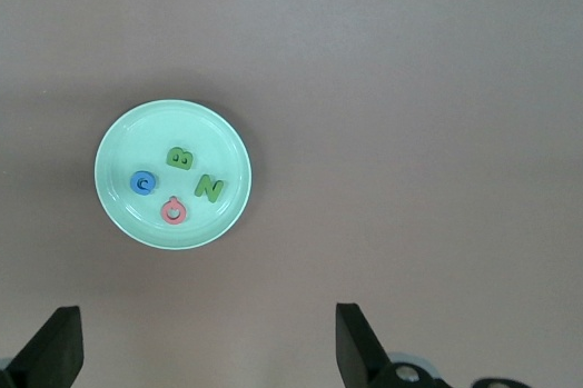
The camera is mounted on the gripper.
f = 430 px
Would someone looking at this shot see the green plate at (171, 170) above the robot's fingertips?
Yes
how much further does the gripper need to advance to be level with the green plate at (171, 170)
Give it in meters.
Approx. 0.406 m
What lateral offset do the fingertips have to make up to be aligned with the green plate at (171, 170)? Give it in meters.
Left: 0.071 m
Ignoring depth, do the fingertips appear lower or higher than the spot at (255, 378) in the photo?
Higher
